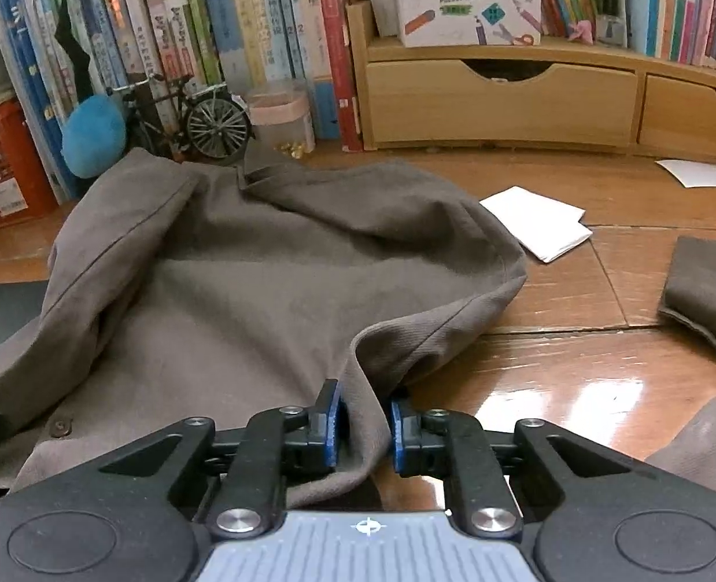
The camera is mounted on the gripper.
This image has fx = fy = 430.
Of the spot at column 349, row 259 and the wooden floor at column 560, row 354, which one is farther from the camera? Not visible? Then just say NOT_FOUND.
spot at column 349, row 259
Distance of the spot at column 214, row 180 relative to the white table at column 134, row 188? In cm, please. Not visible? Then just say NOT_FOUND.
NOT_FOUND
